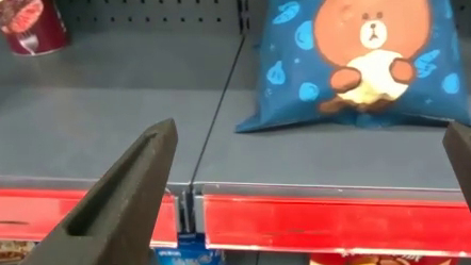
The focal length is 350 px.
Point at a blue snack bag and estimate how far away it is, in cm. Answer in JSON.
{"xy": [359, 53], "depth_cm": 22.7}
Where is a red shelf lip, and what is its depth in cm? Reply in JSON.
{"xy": [253, 222], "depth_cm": 24.3}
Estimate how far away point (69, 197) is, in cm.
25.5
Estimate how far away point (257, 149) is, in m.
0.265
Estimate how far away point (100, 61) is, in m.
0.392
